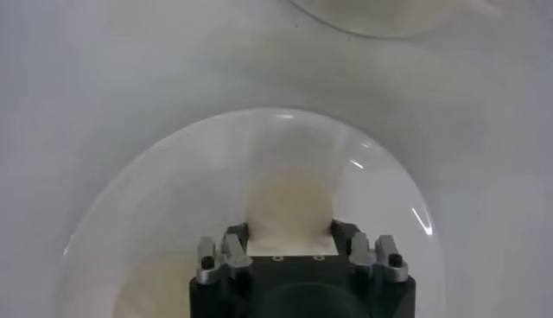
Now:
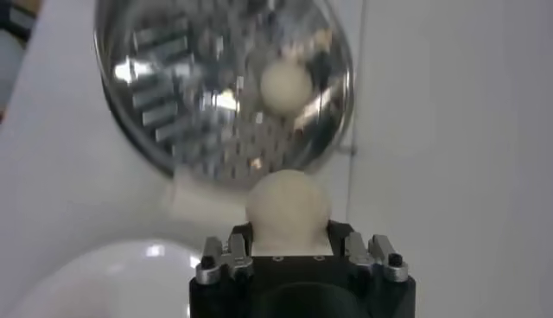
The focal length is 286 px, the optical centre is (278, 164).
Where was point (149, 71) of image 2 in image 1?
out of view
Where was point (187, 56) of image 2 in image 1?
out of view
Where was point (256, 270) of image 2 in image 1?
on the gripper
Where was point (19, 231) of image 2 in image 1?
[71, 94]
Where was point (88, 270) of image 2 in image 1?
[190, 164]
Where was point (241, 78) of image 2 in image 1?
out of view
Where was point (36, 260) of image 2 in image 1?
[105, 147]
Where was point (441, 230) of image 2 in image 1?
out of view
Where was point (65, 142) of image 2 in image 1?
out of view
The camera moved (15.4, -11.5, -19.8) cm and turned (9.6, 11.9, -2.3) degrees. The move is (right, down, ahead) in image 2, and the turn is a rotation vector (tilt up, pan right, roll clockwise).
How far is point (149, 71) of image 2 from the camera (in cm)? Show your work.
Same point in image 1: out of view, so can't triangulate
Estimated depth ~ 33.3 cm
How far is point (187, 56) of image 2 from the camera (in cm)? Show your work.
Same point in image 1: out of view, so can't triangulate
Estimated depth ~ 35.6 cm
